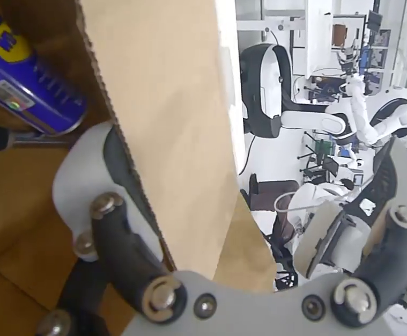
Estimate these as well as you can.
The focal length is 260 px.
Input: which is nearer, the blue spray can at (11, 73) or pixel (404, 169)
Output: Pixel (404, 169)
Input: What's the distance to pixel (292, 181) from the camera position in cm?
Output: 237.4 cm
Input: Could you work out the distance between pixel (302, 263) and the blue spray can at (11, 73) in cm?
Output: 25.0 cm
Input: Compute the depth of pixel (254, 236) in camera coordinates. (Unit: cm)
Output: 28.1 cm
